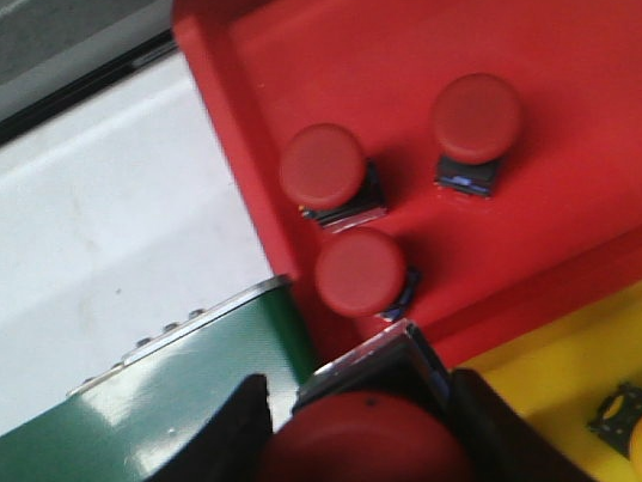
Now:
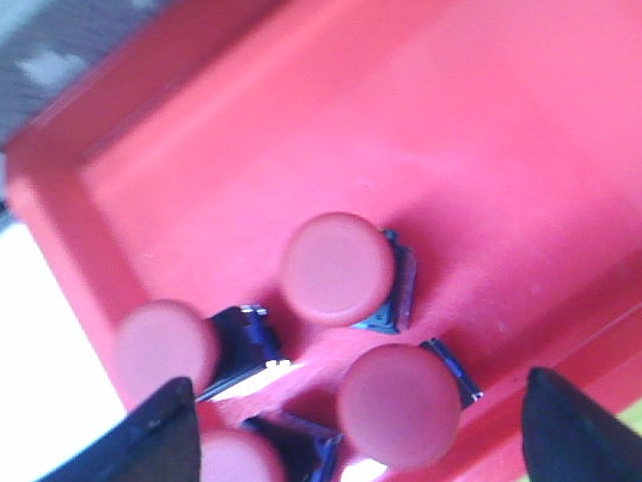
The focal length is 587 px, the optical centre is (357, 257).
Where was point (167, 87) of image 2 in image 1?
out of view
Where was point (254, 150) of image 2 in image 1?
[384, 31]
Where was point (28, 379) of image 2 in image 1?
[159, 193]
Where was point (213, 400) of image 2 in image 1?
[322, 230]
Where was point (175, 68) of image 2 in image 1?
out of view
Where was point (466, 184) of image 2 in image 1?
[563, 89]
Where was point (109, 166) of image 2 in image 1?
[254, 25]
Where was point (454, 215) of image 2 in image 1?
[548, 113]
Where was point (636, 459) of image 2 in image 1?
on the gripper
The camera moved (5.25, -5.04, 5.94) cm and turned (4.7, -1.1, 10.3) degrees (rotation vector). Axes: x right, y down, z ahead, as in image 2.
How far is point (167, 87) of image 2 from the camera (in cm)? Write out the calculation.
In image 1: out of view, so can't triangulate
Depth by eye ≈ 29.7 cm
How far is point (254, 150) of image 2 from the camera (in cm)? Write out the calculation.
In image 1: (384, 31)
Lens distortion: small
With the camera's turn undone = (384, 31) rotated by (-4.7, 1.1, -10.3) degrees = (359, 82)
Parallax in x = 359 - 254 = 105 px
Pixels from centre = 359 - 357 = 2 px
Depth = (focal length · move right - pixels from centre · move ahead) / parallax = (587 · 5.25 - 2 · 5.94) / 105 = (3081.75 - 11.88) / 105 = 3069.87 / 105 = 29.2 cm
